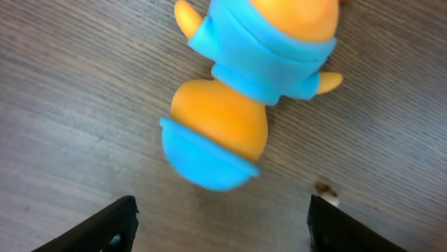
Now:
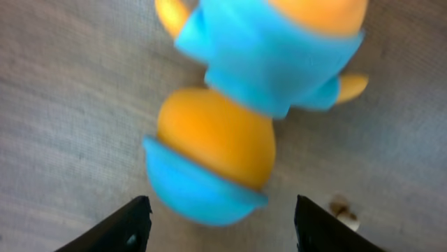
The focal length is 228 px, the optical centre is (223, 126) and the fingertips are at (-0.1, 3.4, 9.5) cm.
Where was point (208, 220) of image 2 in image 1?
[210, 185]
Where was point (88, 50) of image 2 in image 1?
[112, 45]
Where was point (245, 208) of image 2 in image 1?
[242, 176]
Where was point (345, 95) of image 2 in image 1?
[324, 87]
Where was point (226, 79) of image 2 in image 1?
[229, 72]
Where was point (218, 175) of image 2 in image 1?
[223, 147]
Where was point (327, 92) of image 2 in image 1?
[309, 85]
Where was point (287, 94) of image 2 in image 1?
[277, 86]
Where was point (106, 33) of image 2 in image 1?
[128, 31]
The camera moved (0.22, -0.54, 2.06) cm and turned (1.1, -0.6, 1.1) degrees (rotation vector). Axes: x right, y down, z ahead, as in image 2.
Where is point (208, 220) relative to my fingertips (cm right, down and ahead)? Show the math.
Same point in image 1: (210, 185)
Lens distortion: small
With the camera's turn undone = (210, 185) rotated by (-1.1, 0.6, -1.1) degrees = (214, 190)
Parallax in y = 190 − 220 = -30 px
Pixels from centre = 190 − 126 = 64 px
Depth = (focal length × move down − pixels from centre × move ahead) / parallax = (228 × (-0.54) − 64 × 2.06) / (-30) = (-123.12 − 131.84) / (-30) = -254.96 / (-30) = 8.5 cm
Right of the camera = (x − centre x) × depth / focal length = (208 − 223) × 8.5 / 228 = -0.6 cm
Down from the camera = (y − centre y) × depth / focal length = (220 − 126) × 8.5 / 228 = 3.5 cm
Offset = (right, down, depth) − fingertips = (-0.6, 3.5, 8.5) − (-0.1, 3.4, 9.5) = (-0.5, 0.1, -1.0) cm
If I closed now, would that point be between the fingertips? yes
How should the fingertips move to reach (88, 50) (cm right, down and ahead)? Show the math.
Same point in image 1: (112, 45)
Lens distortion: small
With the camera's turn undone = (112, 45) rotated by (-1.1, 0.6, -1.1) degrees = (114, 52)
Parallax in x = 114 − 88 = 26 px
Pixels from centre = 114 − 223 = -109 px
Depth = (focal length × move right − pixels from centre × move ahead) / parallax = (228 × 0.22 − (-109) × 2.06) / 26 = (50.16 − (-224.54)) / 26 = 274.7 / 26 = 10.6 cm
Right of the camera = (x − centre x) × depth / focal length = (88 − 223) × 10.6 / 228 = -6.3 cm
Down from the camera = (y − centre y) × depth / focal length = (50 − 126) × 10.6 / 228 = -3.5 cm
Offset = (right, down, depth) − fingertips = (-6.3, -3.5, 10.6) − (-0.1, 3.4, 9.5) = (-6.2, -6.9, 1.1) cm
If I closed now, would that point be between the fingertips? no
